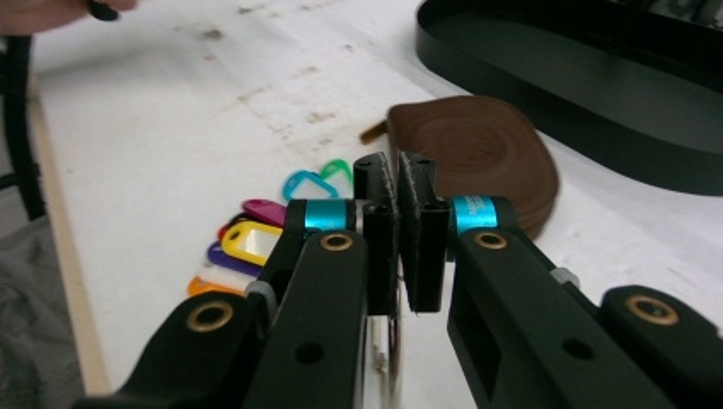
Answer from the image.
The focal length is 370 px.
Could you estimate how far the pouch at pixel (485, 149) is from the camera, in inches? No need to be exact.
approximately 8 inches
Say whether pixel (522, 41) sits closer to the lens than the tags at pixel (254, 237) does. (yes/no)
no
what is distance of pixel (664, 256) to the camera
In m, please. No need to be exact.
approximately 0.18 metres
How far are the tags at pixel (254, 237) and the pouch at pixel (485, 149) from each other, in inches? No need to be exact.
approximately 5 inches
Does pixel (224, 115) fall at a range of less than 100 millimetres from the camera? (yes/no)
no
